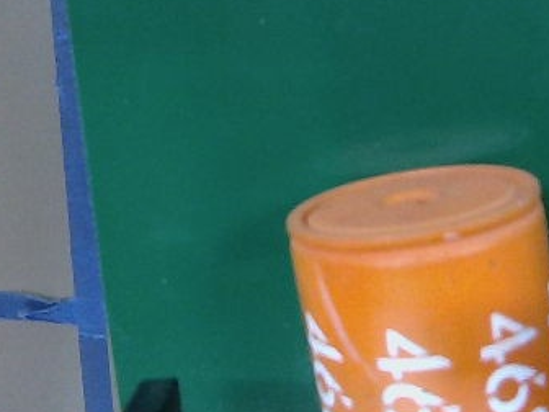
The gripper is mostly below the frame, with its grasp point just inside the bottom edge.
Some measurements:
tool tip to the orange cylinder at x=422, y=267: 54 mm
